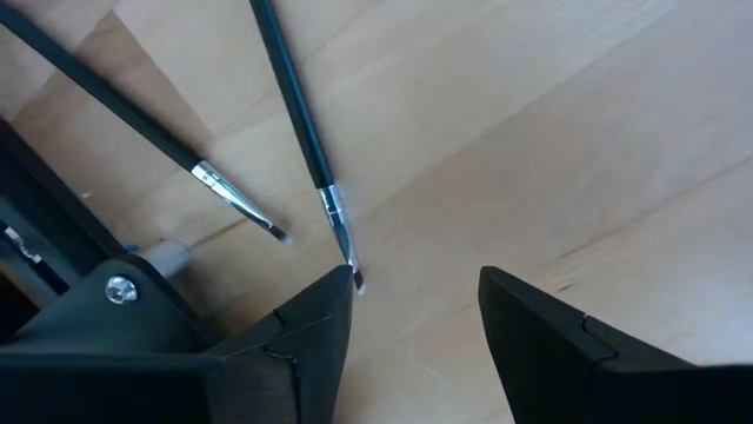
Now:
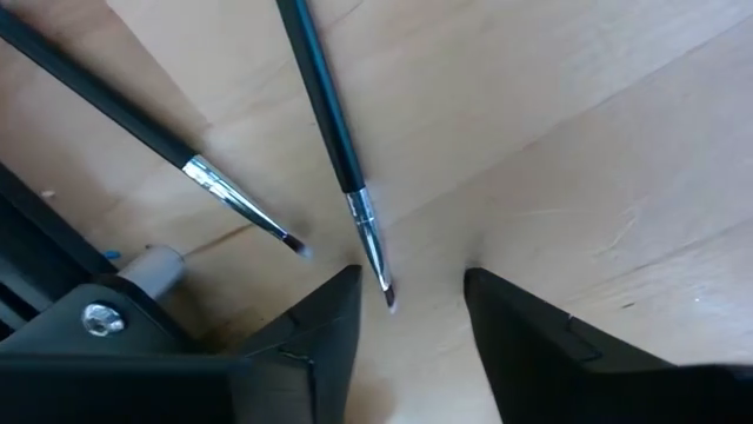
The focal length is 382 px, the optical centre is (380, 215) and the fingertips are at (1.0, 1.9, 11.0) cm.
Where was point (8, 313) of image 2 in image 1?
[45, 289]
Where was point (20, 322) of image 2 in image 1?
[55, 297]
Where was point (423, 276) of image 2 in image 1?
[389, 261]
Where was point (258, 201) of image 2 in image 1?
[249, 198]
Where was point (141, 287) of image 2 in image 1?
[155, 267]
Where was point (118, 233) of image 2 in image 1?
[138, 229]
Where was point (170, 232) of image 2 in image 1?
[180, 227]
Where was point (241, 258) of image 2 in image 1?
[237, 248]
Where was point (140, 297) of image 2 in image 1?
[153, 274]
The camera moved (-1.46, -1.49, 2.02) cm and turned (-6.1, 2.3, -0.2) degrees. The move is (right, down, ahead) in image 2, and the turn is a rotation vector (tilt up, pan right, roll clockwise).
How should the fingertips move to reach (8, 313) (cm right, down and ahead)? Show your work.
In image 1: (45, 289)
Lens distortion: small
With the camera's turn undone = (45, 289) rotated by (6.1, -2.3, 0.2) degrees = (22, 248)
Shift in y = 248 - 313 = -65 px
Pixels from centre = 248 - 215 = 33 px
Depth = (focal length × move down - pixels from centre × move ahead) / shift = (382 × (-1.49) - 33 × 2.02) / (-65) = (-569.18 - 66.66) / (-65) = -635.84 / (-65) = 9.8 cm
Right of the camera = (x - centre x) × depth / focal length = (8 - 380) × 9.8 / 382 = -9.5 cm
Down from the camera = (y - centre y) × depth / focal length = (313 - 215) × 9.8 / 382 = 2.5 cm
From the fingertips = (right, down, depth) - fingertips = (-9.5, 2.5, 9.8) - (1.0, 1.9, 11.0) = (-10.5, 0.6, -1.2) cm
Between the fingers? no
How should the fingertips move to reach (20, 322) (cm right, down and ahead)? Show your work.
In image 1: (55, 297)
Lens distortion: small
With the camera's turn undone = (55, 297) rotated by (6.1, -2.3, 0.2) degrees = (33, 256)
Shift in y = 256 - 322 = -66 px
Pixels from centre = 256 - 215 = 41 px
Depth = (focal length × move down - pixels from centre × move ahead) / shift = (382 × (-1.49) - 41 × 2.02) / (-66) = (-569.18 - 82.82) / (-66) = -652 / (-66) = 9.9 cm
Right of the camera = (x - centre x) × depth / focal length = (20 - 380) × 9.9 / 382 = -9.3 cm
Down from the camera = (y - centre y) × depth / focal length = (322 - 215) × 9.9 / 382 = 2.8 cm
From the fingertips = (right, down, depth) - fingertips = (-9.3, 2.8, 9.9) - (1.0, 1.9, 11.0) = (-10.3, 0.9, -1.1) cm
Between the fingers? no
